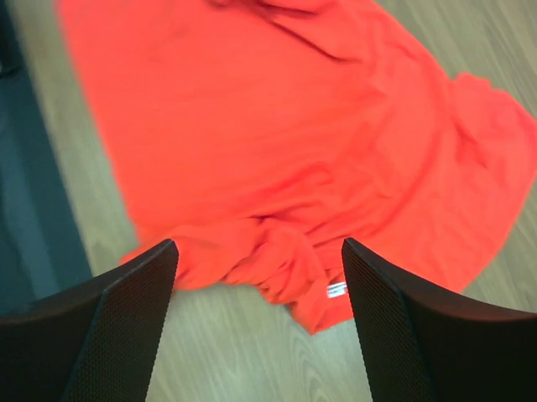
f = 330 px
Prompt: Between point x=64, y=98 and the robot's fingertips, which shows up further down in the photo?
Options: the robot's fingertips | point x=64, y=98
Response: the robot's fingertips

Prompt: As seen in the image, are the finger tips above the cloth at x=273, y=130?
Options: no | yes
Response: no

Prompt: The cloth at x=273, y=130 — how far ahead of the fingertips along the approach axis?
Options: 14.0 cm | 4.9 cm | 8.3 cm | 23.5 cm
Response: 23.5 cm

